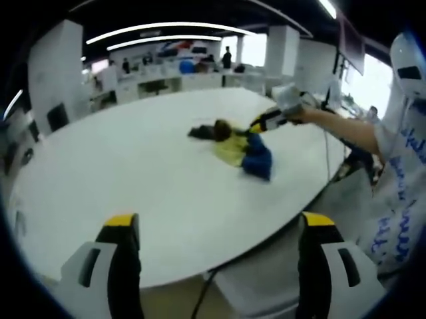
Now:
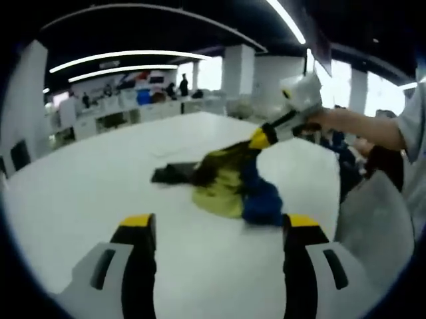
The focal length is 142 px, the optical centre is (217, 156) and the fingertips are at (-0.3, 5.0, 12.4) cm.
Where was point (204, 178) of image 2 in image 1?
[222, 137]
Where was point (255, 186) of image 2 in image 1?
[256, 149]
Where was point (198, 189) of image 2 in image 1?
[217, 144]
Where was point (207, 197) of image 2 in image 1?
[222, 150]
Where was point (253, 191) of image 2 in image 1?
[254, 152]
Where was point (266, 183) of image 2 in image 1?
[265, 149]
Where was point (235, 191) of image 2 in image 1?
[242, 149]
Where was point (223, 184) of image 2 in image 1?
[234, 143]
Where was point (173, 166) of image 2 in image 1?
[206, 127]
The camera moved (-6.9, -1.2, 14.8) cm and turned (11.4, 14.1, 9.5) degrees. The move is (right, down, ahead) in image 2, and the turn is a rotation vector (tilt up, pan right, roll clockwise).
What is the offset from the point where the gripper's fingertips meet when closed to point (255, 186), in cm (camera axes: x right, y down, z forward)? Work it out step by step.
Same point in image 1: (256, 149)
Lens distortion: small
Corrected for the turn = (256, 149) rotated by (-11.4, -14.1, -9.5) degrees = (221, 174)
Parallax in x = 221 - 255 = -34 px
Pixels from centre = 221 - 217 = 4 px
Depth = (focal length * move right - pixels from centre * move ahead) / parallax = (142 * (-6.9) - 4 * 14.8) / (-34) = (-979.8 - 59.2) / (-34) = -1039 / (-34) = 30.6 cm
Right of the camera ≈ 8.6 cm
Down from the camera ≈ 6.8 cm
From the fingertips = (right, down, depth) - fingertips = (8.6, 6.8, 30.6) - (-0.3, 5.0, 12.4) = (8.9, 1.8, 18.2) cm
If I closed now, would that point be between the fingertips? no
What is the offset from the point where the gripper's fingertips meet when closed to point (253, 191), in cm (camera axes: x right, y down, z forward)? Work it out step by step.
Same point in image 1: (254, 152)
Lens distortion: small
Corrected for the turn = (254, 152) rotated by (-11.4, -14.1, -9.5) degrees = (220, 177)
Parallax in x = 220 - 253 = -33 px
Pixels from centre = 220 - 217 = 3 px
Depth = (focal length * move right - pixels from centre * move ahead) / parallax = (142 * (-6.9) - 3 * 14.8) / (-33) = (-979.8 - 44.4) / (-33) = -1024.2 / (-33) = 31.0 cm
Right of the camera ≈ 8.2 cm
Down from the camera ≈ 7.9 cm
From the fingertips = (right, down, depth) - fingertips = (8.2, 7.9, 31.0) - (-0.3, 5.0, 12.4) = (8.5, 2.9, 18.6) cm
If I closed now, would that point be between the fingertips? no
